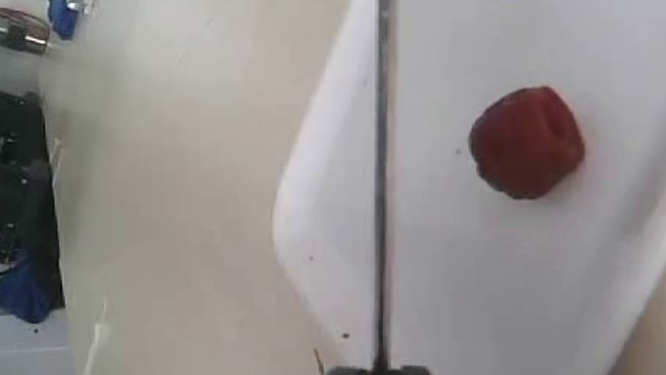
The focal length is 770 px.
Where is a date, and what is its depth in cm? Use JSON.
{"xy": [528, 142], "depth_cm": 17.6}
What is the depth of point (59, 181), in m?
1.060
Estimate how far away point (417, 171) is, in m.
0.249
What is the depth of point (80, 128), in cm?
100.5
